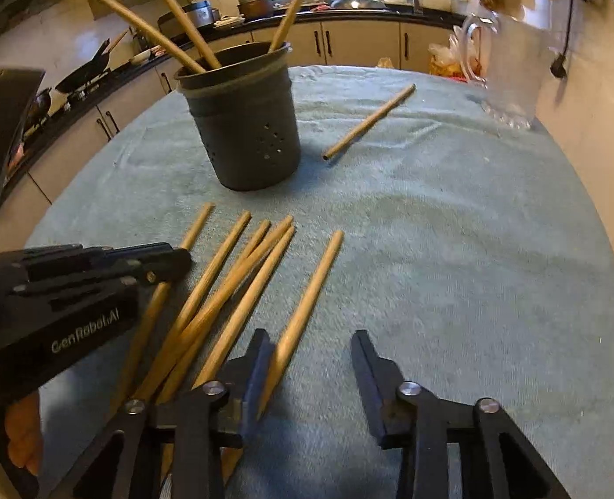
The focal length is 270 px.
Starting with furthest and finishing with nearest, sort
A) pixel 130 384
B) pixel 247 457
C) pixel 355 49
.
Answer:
pixel 355 49 > pixel 130 384 > pixel 247 457

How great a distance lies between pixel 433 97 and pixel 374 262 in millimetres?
284

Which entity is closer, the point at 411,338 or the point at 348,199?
the point at 411,338

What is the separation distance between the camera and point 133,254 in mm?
135

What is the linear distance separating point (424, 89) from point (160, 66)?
4.254ft

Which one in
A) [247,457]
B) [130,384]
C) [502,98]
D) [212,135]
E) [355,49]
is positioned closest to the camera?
[247,457]

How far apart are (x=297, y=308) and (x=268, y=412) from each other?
0.181 ft

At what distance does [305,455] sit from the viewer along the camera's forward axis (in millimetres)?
94

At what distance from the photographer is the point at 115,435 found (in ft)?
0.15

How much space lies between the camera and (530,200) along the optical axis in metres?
0.17

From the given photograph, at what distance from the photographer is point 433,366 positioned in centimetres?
11.1

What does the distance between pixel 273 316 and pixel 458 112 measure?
0.32m

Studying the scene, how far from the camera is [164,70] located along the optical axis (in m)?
1.00

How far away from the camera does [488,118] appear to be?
0.834 ft

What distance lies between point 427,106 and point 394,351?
292mm

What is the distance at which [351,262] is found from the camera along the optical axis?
0.501 ft

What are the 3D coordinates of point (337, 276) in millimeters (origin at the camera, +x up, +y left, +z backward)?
(-15, -17, -148)

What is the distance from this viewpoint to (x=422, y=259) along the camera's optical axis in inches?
5.82

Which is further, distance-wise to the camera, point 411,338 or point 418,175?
point 418,175

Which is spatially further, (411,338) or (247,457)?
(411,338)

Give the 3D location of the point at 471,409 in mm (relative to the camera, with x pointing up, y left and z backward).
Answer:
(-51, -53, -64)

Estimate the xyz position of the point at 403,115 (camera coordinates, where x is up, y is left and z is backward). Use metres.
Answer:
(0.147, -0.104, -0.255)

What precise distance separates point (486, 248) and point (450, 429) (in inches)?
4.97
